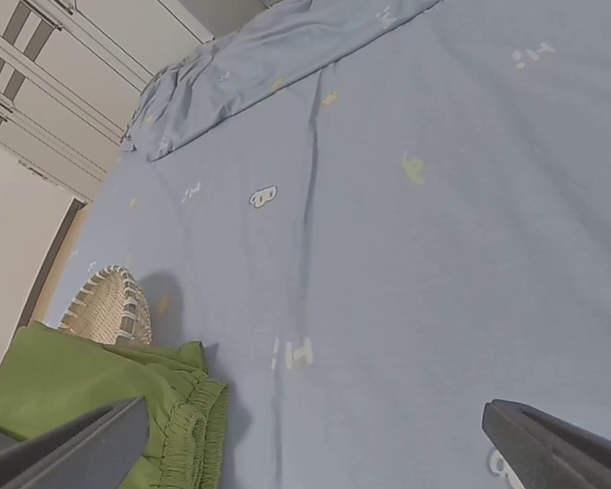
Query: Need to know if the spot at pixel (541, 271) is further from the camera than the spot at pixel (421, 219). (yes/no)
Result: no
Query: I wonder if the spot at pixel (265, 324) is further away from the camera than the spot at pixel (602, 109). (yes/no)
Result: yes
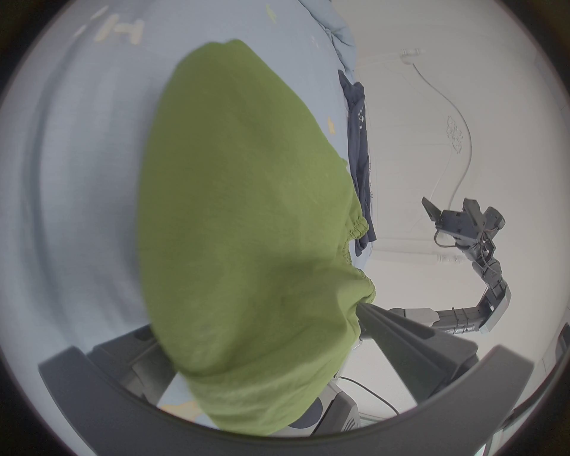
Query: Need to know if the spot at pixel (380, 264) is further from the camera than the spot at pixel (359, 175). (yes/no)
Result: yes
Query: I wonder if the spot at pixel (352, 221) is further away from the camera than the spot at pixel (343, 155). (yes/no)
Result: no
